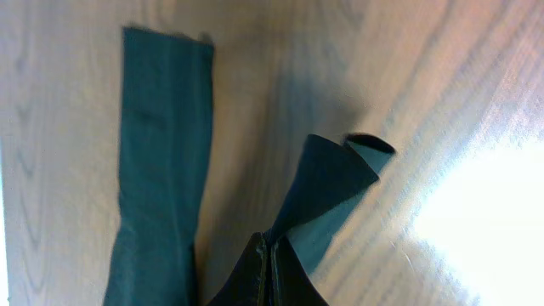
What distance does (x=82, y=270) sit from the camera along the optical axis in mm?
433

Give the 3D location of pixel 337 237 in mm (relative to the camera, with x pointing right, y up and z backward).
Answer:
(59, -75, -241)

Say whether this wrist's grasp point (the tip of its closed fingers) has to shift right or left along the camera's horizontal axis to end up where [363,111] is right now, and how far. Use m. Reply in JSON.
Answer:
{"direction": "right", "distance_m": 0.072}

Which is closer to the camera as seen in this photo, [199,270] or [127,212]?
[199,270]

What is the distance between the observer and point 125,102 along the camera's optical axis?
1.047 ft

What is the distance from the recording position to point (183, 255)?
1.077 feet

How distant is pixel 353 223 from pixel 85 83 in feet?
1.158

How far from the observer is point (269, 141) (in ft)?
0.821

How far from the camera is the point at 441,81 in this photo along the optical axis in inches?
7.34

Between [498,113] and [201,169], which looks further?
[201,169]

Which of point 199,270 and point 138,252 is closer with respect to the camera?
point 199,270

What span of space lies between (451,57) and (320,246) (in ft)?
0.584

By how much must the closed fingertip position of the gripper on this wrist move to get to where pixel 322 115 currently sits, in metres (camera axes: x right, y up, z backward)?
(0.044, 0.065, -0.131)

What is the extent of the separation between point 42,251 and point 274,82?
1.713ft

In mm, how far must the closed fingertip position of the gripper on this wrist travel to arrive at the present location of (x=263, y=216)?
176

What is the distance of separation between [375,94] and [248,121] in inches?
4.38

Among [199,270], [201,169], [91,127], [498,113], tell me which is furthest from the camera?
[91,127]

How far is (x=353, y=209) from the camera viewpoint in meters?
0.231

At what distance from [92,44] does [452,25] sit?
1.192ft

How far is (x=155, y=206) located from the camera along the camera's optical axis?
13.08 inches

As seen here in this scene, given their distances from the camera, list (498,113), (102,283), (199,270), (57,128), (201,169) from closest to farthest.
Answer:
1. (498,113)
2. (201,169)
3. (199,270)
4. (57,128)
5. (102,283)

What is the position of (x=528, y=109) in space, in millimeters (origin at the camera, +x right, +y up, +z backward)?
(161, 27, -170)

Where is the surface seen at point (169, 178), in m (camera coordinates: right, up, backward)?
(-0.114, -0.031, -0.313)

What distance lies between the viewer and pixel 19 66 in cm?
39.7

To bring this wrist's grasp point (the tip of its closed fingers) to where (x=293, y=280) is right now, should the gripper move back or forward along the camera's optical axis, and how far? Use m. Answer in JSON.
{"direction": "back", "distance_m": 0.033}

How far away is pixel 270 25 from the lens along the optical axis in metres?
0.229

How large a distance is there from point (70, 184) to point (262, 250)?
17.03 inches
